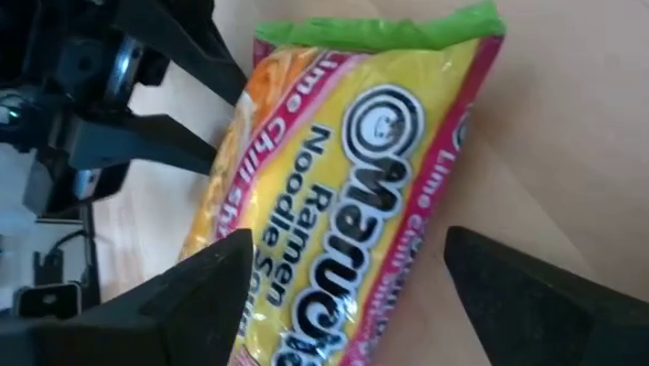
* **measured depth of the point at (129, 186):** 28.1 cm
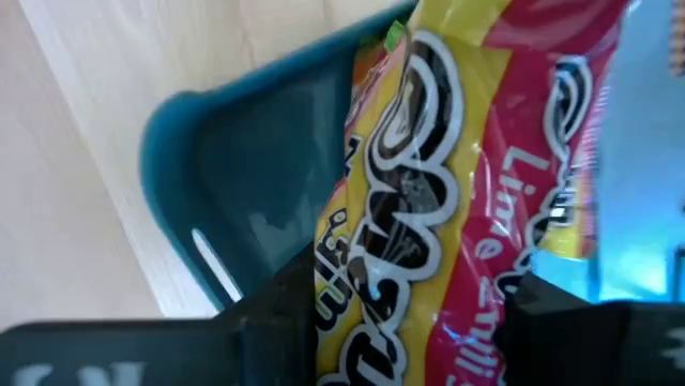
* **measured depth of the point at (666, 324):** 3.5 cm
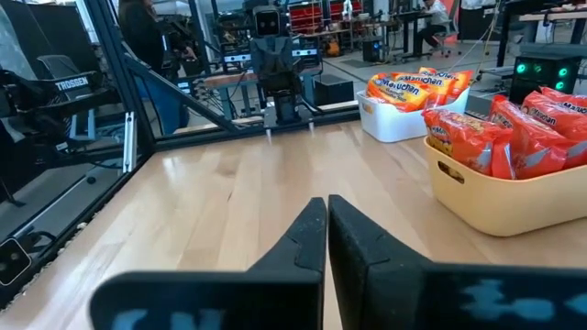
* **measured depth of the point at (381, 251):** 6.7 cm
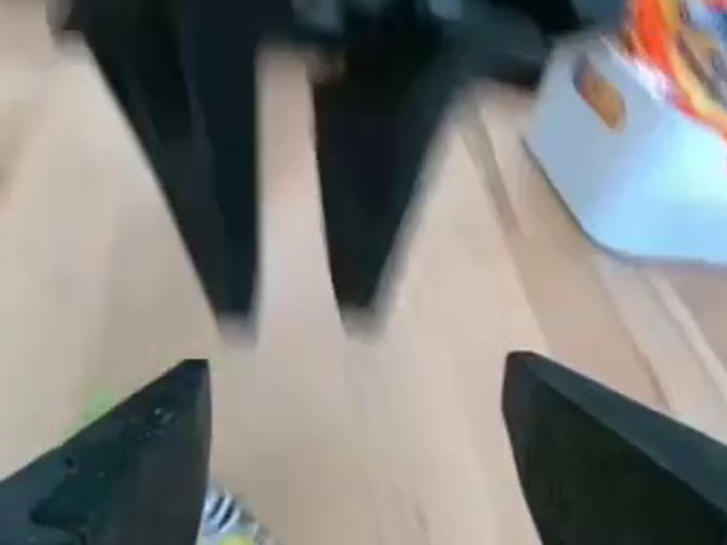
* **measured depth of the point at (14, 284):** 25.0 cm
